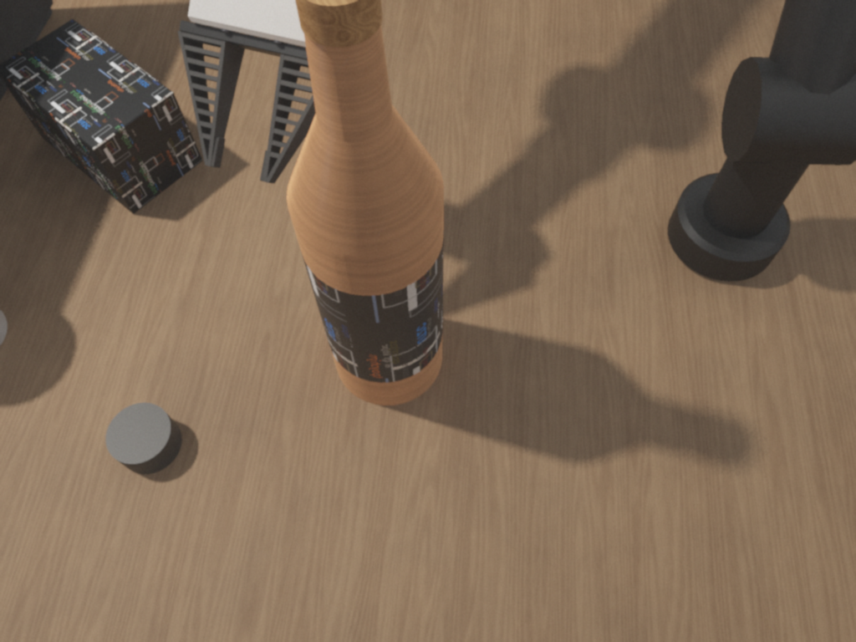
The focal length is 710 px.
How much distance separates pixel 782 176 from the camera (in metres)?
0.450

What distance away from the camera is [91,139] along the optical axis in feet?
1.663

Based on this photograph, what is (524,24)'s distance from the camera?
0.670 meters

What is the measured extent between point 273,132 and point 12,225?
0.295 m

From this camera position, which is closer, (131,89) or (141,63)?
(131,89)

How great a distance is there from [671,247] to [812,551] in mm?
230

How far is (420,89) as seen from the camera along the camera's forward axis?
24.88 inches

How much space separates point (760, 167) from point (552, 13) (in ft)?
1.023

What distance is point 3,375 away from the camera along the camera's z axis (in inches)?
19.89

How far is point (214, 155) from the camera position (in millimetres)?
420

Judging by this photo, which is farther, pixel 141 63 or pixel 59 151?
pixel 141 63

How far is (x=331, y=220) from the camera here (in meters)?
0.318

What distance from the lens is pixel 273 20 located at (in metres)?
0.382

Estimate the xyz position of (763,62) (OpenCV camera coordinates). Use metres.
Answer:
(0.195, -0.150, 0.414)

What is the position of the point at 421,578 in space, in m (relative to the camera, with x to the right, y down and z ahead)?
(-0.004, 0.157, 0.437)

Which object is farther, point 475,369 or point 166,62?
point 166,62

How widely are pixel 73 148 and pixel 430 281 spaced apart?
34.3 centimetres
